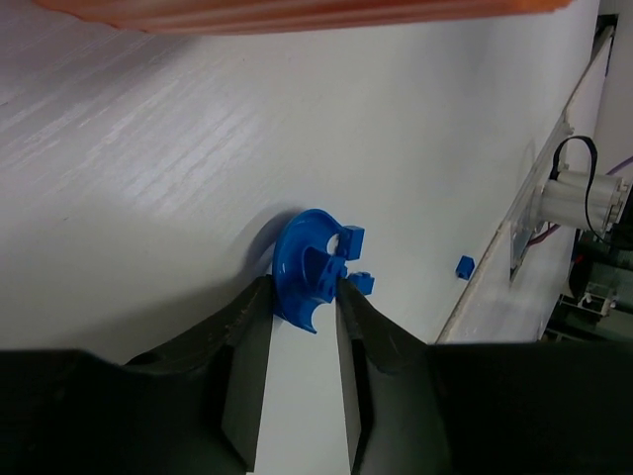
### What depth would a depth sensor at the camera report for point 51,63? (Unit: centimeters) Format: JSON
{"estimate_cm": 8.6}

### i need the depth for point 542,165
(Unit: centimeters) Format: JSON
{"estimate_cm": 45.7}

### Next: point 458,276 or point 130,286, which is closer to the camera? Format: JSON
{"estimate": "point 130,286"}

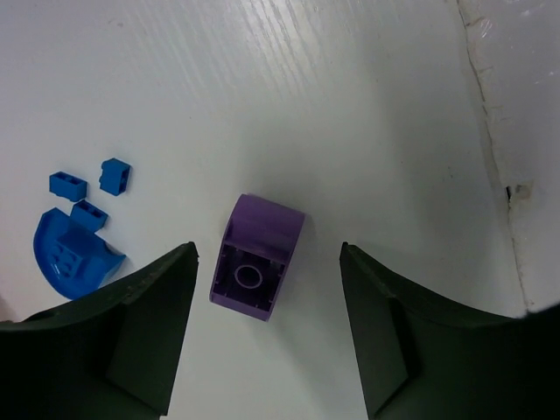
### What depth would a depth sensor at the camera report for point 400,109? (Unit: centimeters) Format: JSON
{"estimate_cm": 13.5}

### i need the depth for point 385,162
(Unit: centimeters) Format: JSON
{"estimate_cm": 14.4}

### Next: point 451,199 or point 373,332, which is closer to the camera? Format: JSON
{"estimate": "point 373,332"}

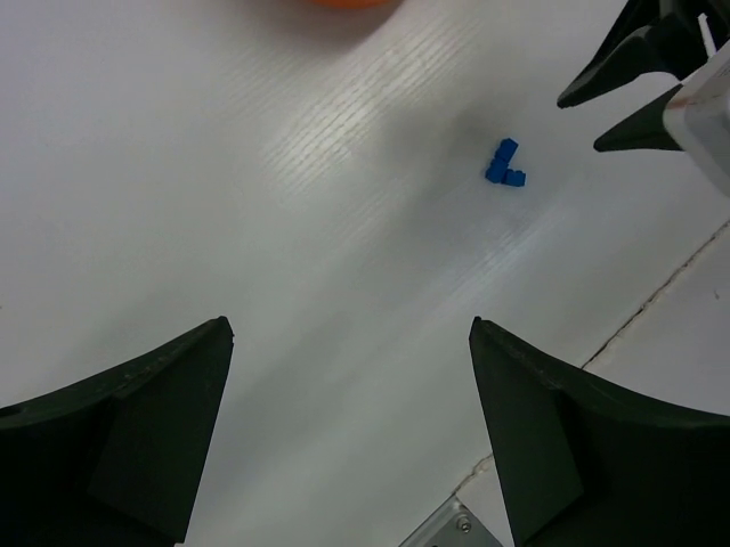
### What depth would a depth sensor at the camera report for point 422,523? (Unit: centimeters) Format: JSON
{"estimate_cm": 35.3}

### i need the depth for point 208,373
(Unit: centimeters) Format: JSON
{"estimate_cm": 12.9}

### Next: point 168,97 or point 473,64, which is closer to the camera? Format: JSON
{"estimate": "point 168,97"}

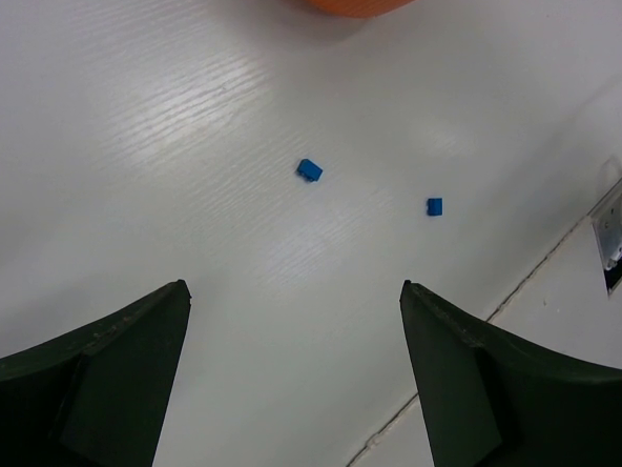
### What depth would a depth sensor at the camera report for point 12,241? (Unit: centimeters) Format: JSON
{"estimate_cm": 22.2}

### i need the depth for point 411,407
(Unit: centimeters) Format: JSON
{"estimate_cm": 38.1}

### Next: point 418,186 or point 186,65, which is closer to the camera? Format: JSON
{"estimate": "point 186,65"}

